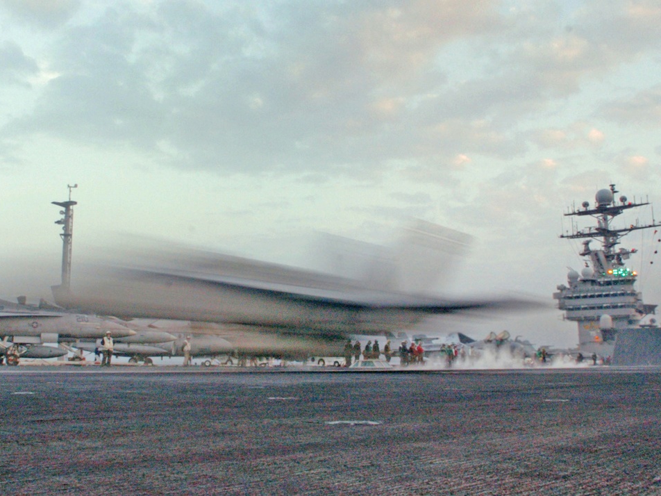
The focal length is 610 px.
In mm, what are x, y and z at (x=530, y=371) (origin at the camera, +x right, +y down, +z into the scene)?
(5822, 3585, 17819)

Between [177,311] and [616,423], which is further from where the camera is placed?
[177,311]

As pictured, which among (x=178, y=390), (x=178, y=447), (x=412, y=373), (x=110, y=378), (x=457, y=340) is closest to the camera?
(x=178, y=447)

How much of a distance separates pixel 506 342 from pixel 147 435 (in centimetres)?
3037

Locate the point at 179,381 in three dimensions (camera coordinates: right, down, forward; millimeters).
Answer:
(-2137, 1883, 8669)

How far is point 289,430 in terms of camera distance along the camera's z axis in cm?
313

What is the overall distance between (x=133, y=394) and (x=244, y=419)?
234 centimetres

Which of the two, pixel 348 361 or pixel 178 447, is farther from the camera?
pixel 348 361

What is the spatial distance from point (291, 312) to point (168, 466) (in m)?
14.7

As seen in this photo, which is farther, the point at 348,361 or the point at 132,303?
the point at 348,361

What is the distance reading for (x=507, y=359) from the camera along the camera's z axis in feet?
99.2

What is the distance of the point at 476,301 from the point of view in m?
19.8

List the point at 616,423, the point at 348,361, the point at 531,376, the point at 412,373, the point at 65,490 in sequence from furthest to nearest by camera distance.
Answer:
the point at 348,361 > the point at 412,373 > the point at 531,376 > the point at 616,423 > the point at 65,490

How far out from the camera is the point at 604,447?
8.73 ft

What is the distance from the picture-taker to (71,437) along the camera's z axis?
9.12 feet

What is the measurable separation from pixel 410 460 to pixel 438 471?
225 millimetres

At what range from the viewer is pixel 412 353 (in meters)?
23.1

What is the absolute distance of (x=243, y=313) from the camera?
1570cm

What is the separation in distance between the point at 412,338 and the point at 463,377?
33.8m

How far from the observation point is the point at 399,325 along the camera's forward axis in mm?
18643

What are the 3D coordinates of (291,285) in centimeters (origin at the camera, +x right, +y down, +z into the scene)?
(-111, 107, 1761)

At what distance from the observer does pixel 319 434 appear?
2976 millimetres

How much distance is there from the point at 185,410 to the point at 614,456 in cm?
279
